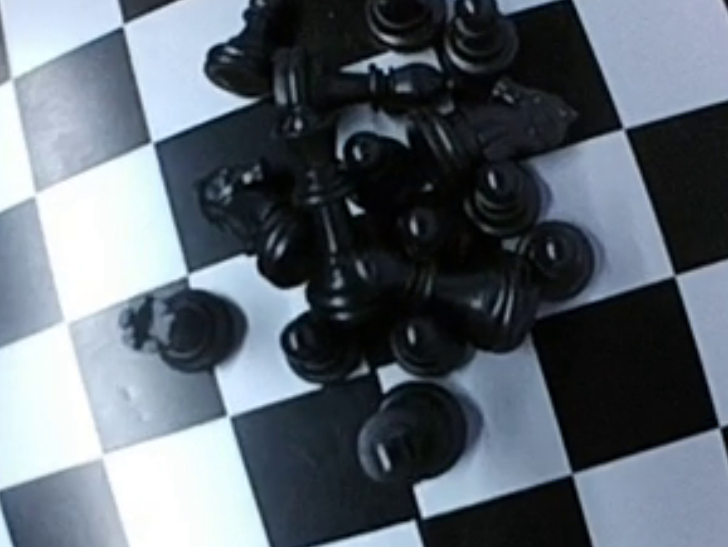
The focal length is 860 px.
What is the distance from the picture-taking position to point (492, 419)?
16.7 centimetres

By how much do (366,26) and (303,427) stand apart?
0.282 feet

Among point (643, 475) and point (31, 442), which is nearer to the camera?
point (643, 475)

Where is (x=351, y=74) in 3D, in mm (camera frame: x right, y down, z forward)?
(-3, -40, 170)

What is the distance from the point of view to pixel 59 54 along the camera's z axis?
194mm

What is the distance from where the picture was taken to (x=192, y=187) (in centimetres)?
18.4

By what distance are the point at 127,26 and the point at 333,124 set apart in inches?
2.29

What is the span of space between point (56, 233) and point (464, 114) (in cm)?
9.5

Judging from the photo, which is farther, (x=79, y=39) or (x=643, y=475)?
(x=79, y=39)

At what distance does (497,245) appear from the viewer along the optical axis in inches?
6.27

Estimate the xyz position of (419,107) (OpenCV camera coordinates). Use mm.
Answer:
(11, -34, 172)

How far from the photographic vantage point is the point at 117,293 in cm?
18.4

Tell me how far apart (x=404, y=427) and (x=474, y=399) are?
1.7 centimetres

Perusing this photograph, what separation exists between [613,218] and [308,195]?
0.061 meters

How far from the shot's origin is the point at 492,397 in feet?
0.550

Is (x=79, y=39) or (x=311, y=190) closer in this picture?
(x=311, y=190)

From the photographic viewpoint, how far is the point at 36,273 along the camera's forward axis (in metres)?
0.189

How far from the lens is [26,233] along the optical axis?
7.49 inches

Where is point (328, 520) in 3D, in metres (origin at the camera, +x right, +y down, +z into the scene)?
(-0.007, 0.051, 0.170)

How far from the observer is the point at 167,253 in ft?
0.601

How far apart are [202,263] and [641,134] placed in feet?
0.313
